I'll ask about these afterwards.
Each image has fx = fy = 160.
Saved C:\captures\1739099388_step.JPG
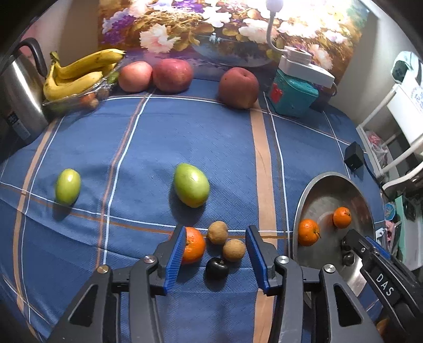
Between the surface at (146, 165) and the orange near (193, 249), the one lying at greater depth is the surface at (146, 165).
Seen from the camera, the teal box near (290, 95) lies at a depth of 248 mm.
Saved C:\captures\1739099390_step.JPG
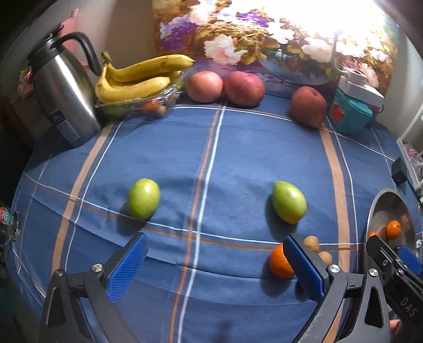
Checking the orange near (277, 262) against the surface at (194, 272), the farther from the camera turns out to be the surface at (194, 272).
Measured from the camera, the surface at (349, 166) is 218 mm away.
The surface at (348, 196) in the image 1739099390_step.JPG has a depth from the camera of 194 mm.
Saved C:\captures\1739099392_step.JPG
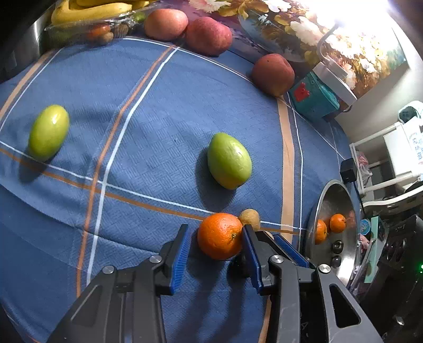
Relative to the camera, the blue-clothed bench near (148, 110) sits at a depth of 142 mm.
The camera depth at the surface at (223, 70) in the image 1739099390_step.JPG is 284 mm.
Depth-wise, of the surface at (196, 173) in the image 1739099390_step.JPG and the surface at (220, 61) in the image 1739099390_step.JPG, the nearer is the surface at (196, 173) in the image 1739099390_step.JPG.
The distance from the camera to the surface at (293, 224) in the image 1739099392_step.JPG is 193 mm.
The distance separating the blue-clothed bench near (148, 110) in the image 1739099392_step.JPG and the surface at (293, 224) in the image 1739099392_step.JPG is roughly 219 mm.
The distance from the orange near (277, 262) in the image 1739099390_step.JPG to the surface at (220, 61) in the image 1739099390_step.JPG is 367 mm.
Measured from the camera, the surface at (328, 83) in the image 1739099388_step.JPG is 218 mm away.
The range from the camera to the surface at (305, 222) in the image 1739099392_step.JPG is 208 mm.
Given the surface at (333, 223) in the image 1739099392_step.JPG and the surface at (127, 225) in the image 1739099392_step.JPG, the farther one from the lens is the surface at (333, 223) in the image 1739099392_step.JPG.
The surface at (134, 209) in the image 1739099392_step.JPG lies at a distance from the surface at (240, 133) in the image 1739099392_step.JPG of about 141 mm.
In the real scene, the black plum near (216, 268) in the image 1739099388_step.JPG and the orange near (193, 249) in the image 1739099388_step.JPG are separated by 33 mm, point to point.
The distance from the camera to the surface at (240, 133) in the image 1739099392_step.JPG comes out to 184 mm.
